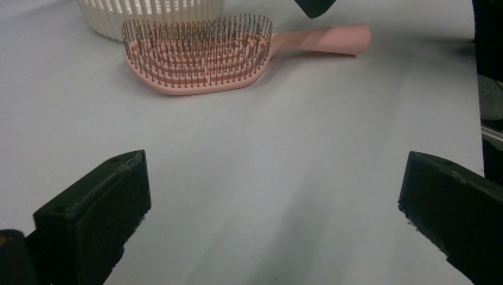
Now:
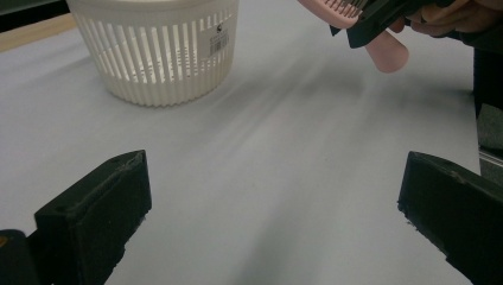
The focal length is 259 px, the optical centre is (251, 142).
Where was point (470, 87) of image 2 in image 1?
[470, 35]
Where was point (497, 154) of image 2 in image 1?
[489, 125]
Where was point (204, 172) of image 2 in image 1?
[196, 106]
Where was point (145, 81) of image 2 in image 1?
[130, 11]
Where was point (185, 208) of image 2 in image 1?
[176, 138]
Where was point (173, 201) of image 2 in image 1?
[164, 131]
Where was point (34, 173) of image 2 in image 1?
[13, 105]
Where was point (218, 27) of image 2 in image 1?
out of view
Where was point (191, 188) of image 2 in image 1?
[182, 120]
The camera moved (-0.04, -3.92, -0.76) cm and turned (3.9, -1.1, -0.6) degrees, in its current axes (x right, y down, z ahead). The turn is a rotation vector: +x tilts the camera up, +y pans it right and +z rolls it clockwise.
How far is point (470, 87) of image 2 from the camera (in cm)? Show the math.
Match in image 1: (470, 35)
Lens distortion: small
With the camera's turn undone = (470, 35) rotated by (-3.9, 1.1, 0.6) degrees = (474, 56)
Disparity in y = 56 − 87 = -31 px
Pixels from centre = 56 − 142 = -86 px
Depth = (focal length × move down − pixels from centre × move ahead) / disparity = (259 × (-3.92) − (-86) × (-0.76)) / (-31) = (-1015.28 − 65.36) / (-31) = -1080.64 / (-31) = 34.9 cm
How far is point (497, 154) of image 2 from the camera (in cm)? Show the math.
Match in image 1: (489, 125)
Lens distortion: small
With the camera's turn undone = (489, 125) rotated by (-3.9, 1.1, 0.6) degrees = (498, 145)
Disparity in y = 145 − 154 = -9 px, too small to triangulate
Depth by eye ≈ 110.9 cm
